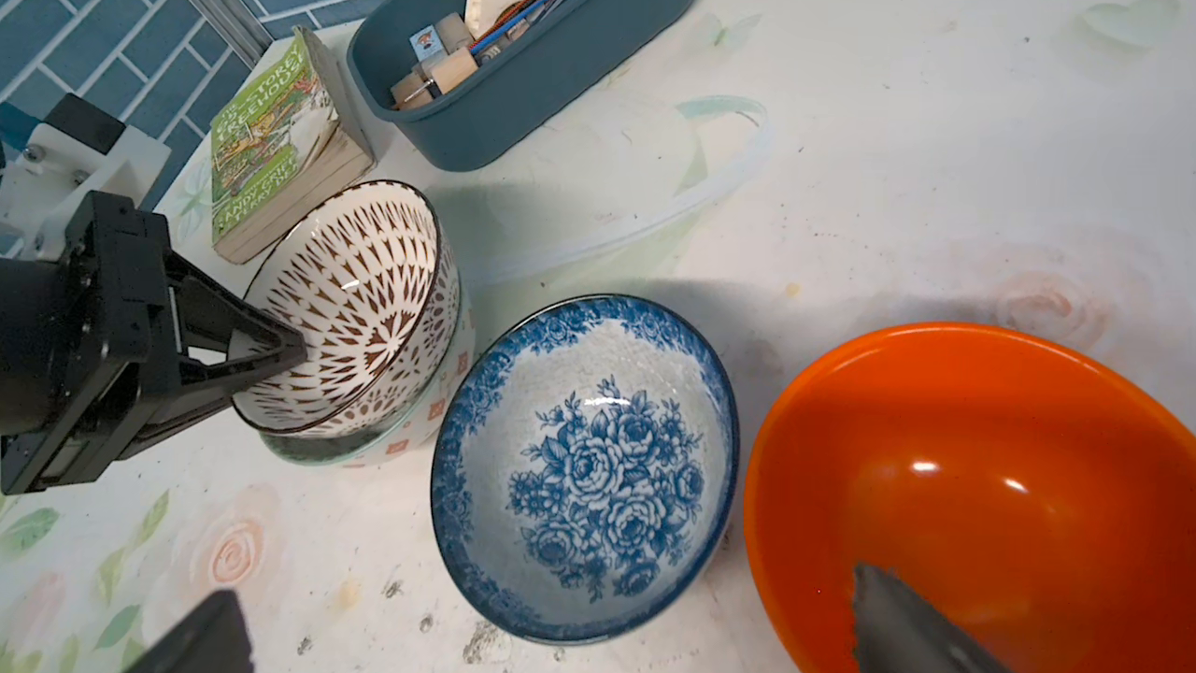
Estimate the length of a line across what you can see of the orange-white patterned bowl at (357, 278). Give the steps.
Physical span: about 12.2 cm
Edge pixels: (337, 437), (365, 182)
Apparent span = sqrt((365 - 337)^2 + (437 - 182)^2) = 257 px
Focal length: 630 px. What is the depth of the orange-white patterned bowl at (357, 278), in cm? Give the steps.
Depth = focal length * physical span / apparent span = 630 * 12.2 / 257 = 29.9 cm
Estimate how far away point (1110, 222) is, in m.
0.250
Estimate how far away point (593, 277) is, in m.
0.339
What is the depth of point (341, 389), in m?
0.304
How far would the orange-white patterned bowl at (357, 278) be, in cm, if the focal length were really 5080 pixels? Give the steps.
Depth = focal length * physical span / apparent span = 5080 * 12.2 / 257 = 241.2 cm
